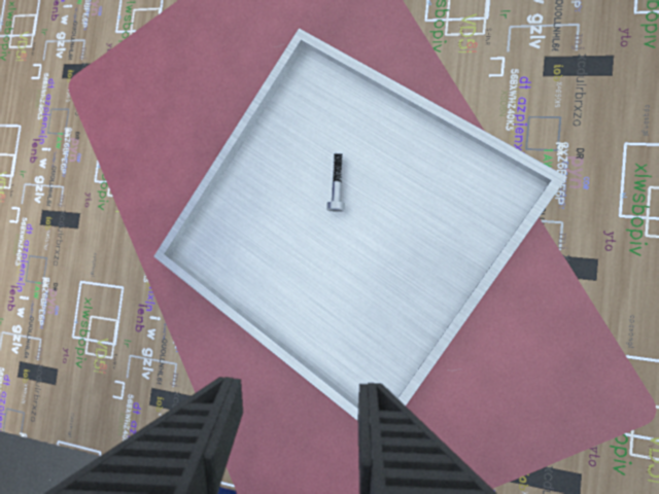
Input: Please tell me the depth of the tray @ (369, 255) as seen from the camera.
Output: About 36.2 cm.
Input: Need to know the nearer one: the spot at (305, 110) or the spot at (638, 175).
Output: The spot at (638, 175).
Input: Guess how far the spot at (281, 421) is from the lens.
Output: About 37.2 cm.
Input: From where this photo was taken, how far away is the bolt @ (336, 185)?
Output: About 36.2 cm.
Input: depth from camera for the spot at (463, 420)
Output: About 33.7 cm.
